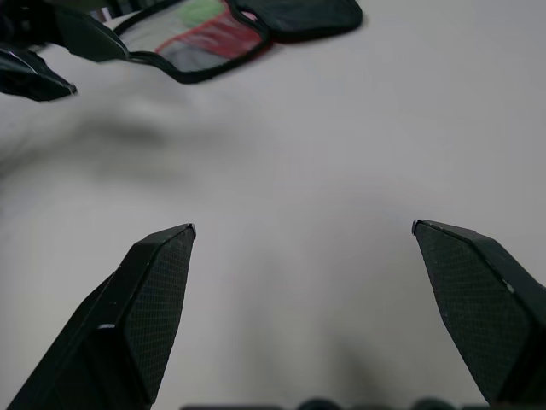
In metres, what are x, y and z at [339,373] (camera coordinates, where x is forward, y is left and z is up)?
(0.147, -0.031, -0.074)

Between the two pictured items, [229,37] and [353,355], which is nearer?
[353,355]

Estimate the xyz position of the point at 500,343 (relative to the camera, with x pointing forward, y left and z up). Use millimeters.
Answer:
(65, -45, -27)

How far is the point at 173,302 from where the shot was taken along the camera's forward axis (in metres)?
0.08

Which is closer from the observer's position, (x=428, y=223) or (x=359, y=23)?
(x=428, y=223)

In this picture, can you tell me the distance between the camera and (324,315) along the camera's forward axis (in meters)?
0.17

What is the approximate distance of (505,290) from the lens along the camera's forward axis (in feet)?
0.21

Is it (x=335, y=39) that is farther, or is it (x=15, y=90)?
(x=335, y=39)

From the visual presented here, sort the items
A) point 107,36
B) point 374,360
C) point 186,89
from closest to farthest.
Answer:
1. point 374,360
2. point 107,36
3. point 186,89

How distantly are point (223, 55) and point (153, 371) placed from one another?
1.153 feet

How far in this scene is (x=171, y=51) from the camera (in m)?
0.38

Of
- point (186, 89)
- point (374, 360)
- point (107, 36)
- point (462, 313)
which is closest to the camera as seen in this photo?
point (462, 313)

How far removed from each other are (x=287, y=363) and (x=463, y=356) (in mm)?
91

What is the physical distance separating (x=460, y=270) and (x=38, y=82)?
0.739 feet

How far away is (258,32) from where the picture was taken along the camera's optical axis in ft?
1.24

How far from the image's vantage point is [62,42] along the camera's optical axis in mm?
221

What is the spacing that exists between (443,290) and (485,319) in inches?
0.70

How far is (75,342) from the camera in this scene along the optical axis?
0.06 meters

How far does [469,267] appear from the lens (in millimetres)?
75

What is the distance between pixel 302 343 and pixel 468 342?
0.09 metres

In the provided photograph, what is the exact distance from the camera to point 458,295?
80 mm

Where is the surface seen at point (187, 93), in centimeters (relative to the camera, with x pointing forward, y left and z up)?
(36.1, 8.8, 12.0)

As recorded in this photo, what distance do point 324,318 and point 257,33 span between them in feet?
1.09
